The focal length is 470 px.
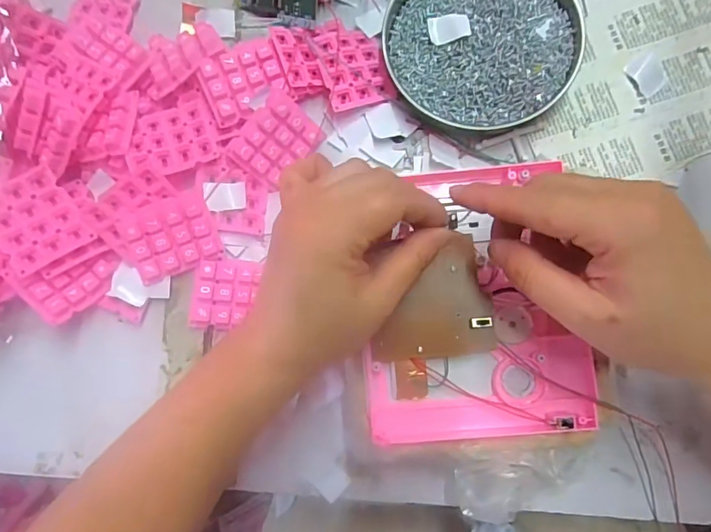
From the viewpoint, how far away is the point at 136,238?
0.317 metres

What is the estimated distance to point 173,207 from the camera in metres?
0.316

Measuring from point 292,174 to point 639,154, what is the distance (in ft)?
0.807

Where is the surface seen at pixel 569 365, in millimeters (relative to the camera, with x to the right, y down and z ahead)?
(128, 59, 281)

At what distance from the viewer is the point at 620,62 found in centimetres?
34.3

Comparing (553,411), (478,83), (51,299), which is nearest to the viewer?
(553,411)

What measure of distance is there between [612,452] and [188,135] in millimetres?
355

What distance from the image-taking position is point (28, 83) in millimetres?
308

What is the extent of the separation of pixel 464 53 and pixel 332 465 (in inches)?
12.12

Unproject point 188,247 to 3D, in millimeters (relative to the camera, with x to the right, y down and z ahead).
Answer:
(-115, -13, 327)

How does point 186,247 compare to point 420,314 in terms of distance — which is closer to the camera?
point 420,314

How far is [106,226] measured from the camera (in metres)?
0.317

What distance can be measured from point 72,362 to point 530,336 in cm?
31.5

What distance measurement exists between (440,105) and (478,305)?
6.03 inches

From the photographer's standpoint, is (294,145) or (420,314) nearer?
(420,314)

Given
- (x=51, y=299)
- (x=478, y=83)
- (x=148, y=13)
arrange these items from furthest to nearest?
(x=148, y=13) > (x=478, y=83) > (x=51, y=299)

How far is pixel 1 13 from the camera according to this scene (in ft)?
1.028

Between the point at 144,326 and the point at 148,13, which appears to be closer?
the point at 144,326

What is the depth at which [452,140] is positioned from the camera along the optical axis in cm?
34.6

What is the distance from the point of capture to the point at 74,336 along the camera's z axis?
341 mm

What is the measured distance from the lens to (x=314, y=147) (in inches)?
13.63

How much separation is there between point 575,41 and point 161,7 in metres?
0.314

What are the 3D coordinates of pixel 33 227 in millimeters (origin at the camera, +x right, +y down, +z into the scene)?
(-211, -25, 309)
